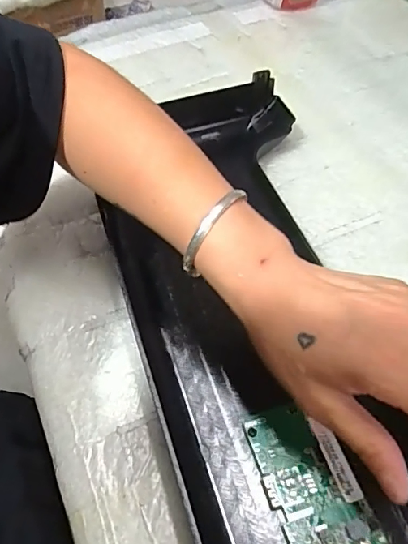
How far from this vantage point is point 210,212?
255mm

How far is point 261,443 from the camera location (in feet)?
0.872

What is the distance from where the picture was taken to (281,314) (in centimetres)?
22.9

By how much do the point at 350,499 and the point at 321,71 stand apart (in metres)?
0.433

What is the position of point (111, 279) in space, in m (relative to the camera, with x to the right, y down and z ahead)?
(-0.070, 0.006, 0.341)

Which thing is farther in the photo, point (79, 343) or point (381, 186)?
point (381, 186)

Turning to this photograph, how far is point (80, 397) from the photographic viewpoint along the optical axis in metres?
0.289

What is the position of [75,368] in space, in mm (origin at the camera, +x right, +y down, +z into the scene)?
(-86, 65, 301)

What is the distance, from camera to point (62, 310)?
32.6cm

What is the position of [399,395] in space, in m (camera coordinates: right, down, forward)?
(0.082, 0.052, 0.200)

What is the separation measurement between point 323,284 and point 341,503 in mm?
118

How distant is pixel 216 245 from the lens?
0.817 ft

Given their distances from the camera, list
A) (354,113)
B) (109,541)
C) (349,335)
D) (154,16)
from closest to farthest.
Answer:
(349,335), (109,541), (354,113), (154,16)

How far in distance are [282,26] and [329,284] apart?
456 mm

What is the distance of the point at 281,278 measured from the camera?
9.42 inches

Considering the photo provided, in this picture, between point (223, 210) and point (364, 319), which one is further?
point (223, 210)

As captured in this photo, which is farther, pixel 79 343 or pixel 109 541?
pixel 79 343

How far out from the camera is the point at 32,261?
0.357 m

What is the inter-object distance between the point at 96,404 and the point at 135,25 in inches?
19.06

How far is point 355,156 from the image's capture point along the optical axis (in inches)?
16.82

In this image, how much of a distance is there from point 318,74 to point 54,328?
393mm

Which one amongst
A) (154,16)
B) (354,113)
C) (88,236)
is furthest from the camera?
(154,16)

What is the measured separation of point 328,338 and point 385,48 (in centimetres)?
45.0
